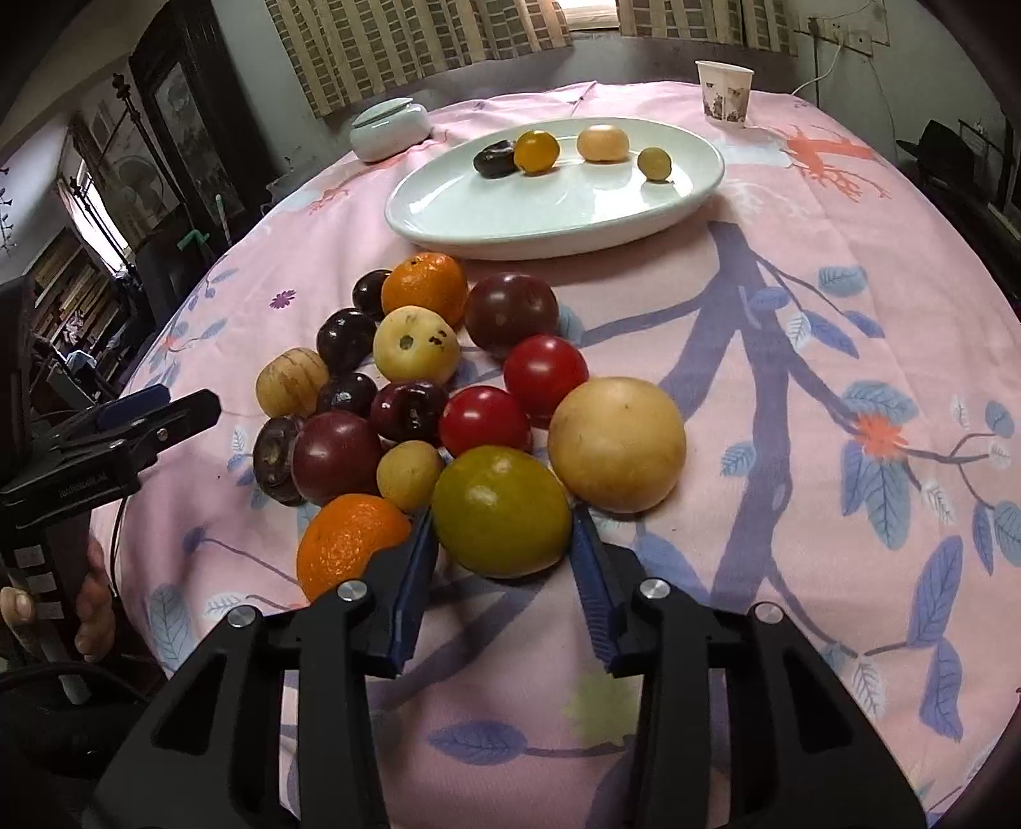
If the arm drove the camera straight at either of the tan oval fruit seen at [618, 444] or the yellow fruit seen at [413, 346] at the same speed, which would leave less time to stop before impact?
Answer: the tan oval fruit
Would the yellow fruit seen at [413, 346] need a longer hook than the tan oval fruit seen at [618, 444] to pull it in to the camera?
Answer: yes
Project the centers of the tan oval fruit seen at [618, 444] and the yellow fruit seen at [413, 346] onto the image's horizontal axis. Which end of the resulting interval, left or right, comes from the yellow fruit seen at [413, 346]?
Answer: left
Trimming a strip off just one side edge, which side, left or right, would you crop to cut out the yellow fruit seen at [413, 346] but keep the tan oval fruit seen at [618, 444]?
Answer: left
